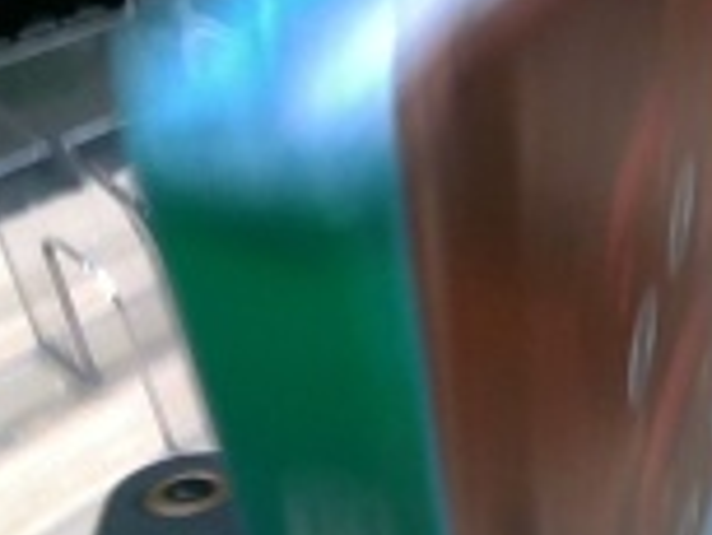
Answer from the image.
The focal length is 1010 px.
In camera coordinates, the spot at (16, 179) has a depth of 38 cm.
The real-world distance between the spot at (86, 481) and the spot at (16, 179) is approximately 11 cm.
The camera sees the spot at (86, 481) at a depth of 39 cm.
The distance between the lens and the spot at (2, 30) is 249 cm.
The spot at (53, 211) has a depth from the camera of 37 cm.
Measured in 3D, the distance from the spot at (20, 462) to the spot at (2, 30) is 228 cm.
